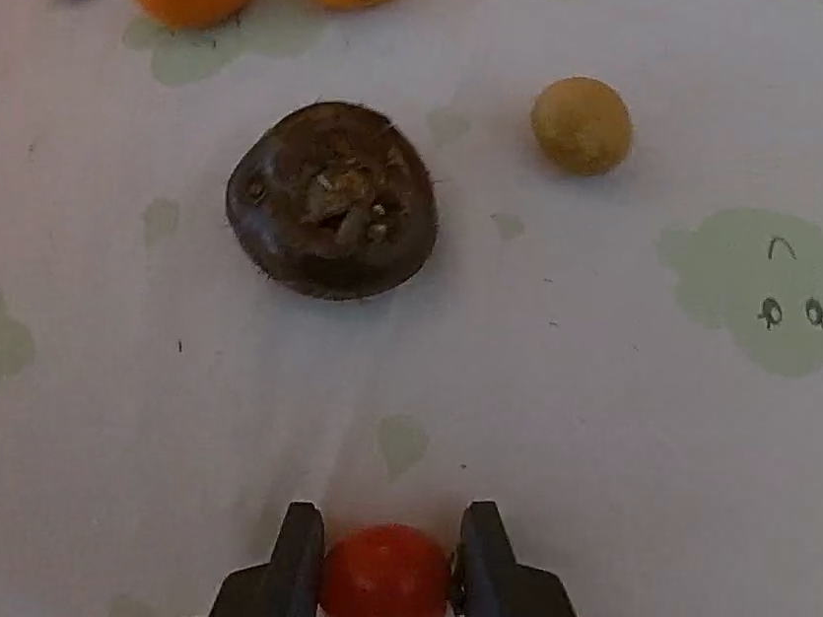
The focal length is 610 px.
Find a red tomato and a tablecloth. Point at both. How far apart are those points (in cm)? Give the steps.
Red tomato: at (384, 588), depth ≈ 9.7 cm
Tablecloth: at (700, 460), depth ≈ 10.8 cm
Gap in the image plane ≈ 6.5 cm
Depth gap = 10.8 - 9.7 = 1.1 cm
Straight-line distance = √(gap in the image plane² + depth gap²) = √(6.5² + 1.1²) = 6.6 cm
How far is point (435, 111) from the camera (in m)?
0.13
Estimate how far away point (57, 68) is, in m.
0.14
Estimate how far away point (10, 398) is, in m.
0.12
